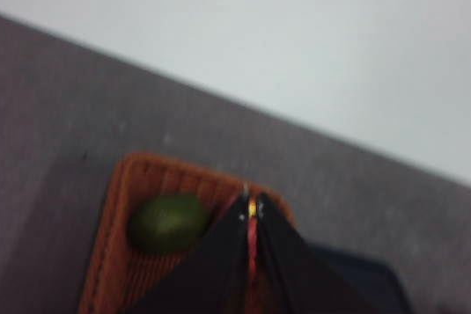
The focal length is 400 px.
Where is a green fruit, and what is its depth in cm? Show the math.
Pixel: (167, 222)
Edge pixels: (126, 228), (208, 220)
Apparent size = sqrt((208 - 126)**2 + (228 - 220)**2) = 82 px
True size ~ 7.6 cm
Distance = focal length * true size / apparent size = 400 * 7.6 / 82 = 37.1 cm
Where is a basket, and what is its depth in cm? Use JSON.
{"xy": [117, 244], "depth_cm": 33.0}
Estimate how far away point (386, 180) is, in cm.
79.8
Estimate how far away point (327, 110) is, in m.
0.815
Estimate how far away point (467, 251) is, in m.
0.705
